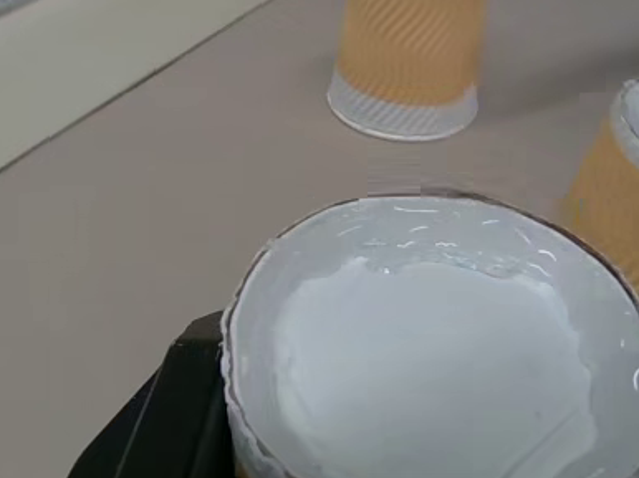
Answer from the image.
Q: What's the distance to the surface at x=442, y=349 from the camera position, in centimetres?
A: 7.2 centimetres
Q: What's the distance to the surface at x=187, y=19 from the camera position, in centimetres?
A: 36.7 centimetres
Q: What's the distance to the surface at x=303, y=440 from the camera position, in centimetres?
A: 6.3 centimetres
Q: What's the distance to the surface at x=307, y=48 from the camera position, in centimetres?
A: 34.7 centimetres
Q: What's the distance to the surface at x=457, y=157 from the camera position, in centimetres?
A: 28.1 centimetres
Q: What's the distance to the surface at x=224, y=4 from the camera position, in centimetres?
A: 38.0 centimetres
